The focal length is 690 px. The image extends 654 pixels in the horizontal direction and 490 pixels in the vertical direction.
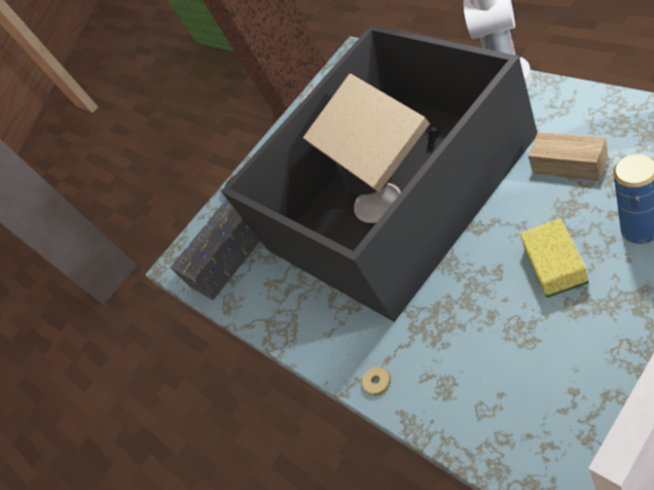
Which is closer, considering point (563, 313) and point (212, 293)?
point (563, 313)

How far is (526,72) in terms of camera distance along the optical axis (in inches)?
46.55

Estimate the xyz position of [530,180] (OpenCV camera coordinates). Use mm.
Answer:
(322, -102, 1089)

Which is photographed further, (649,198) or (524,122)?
(524,122)

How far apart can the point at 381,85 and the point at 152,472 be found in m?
1.339

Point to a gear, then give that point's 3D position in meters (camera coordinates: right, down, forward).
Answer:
(380, 385), at (0.075, 0.199, 0.976)

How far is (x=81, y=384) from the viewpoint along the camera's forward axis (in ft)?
7.558

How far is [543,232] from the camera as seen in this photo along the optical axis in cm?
97.6

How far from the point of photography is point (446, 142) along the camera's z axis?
38.21 inches

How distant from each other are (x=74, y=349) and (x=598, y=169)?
1953mm

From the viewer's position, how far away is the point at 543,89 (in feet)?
3.904

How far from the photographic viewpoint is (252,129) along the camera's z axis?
2740mm

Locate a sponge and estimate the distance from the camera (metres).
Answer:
(554, 258), 0.946 metres

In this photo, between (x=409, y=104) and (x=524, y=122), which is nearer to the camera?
(x=524, y=122)

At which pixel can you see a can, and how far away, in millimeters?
(638, 198), 873 millimeters

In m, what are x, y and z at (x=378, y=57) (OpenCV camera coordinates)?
(0.091, -0.334, 1.229)

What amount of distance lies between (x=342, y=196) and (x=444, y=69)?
0.278 meters

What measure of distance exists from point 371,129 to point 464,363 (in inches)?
14.97

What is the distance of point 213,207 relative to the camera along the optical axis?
135.4 cm

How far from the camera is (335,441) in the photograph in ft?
5.968

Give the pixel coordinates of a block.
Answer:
(568,156)
